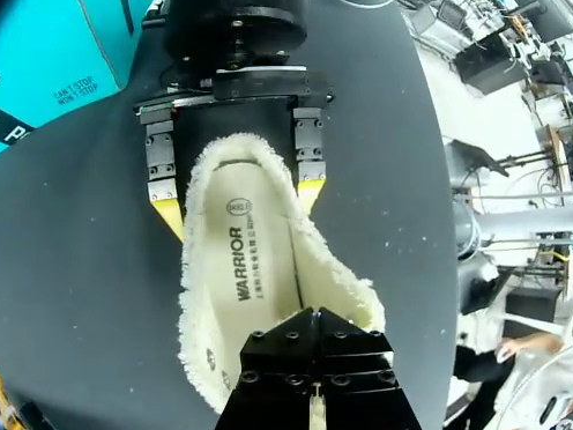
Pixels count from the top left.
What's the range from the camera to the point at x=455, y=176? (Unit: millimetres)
about 844 millimetres
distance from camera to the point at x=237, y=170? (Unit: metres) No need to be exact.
about 0.16 metres
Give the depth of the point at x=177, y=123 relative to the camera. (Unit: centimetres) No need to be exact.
about 18 centimetres
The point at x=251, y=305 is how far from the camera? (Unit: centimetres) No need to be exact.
about 16 centimetres
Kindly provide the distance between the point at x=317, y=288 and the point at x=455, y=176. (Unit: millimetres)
about 1016 millimetres
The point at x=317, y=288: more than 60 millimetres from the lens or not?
yes
